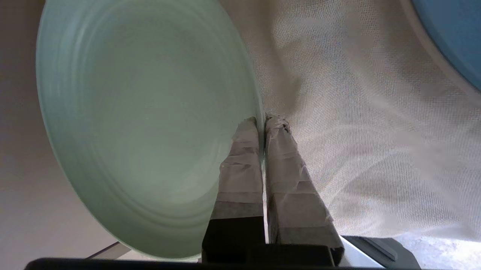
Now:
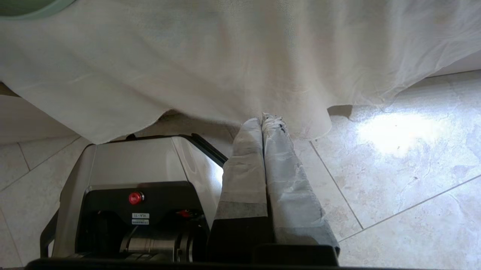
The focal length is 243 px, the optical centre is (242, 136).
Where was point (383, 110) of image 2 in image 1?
out of view
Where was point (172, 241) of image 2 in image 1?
out of view
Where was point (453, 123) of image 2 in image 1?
out of view
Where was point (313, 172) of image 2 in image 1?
out of view
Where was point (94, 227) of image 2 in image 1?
out of view
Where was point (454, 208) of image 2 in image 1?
out of view
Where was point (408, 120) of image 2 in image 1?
out of view
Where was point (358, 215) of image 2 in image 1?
out of view
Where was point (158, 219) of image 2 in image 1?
out of view
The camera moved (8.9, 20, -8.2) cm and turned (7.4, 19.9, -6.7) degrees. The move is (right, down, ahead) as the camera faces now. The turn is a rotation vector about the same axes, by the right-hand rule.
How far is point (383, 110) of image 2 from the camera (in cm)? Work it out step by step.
Match in image 1: out of view, so can't triangulate
Estimated depth ≈ 65.1 cm
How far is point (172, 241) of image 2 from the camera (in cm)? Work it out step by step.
Match in image 1: out of view, so can't triangulate
Estimated depth ≈ 54.5 cm
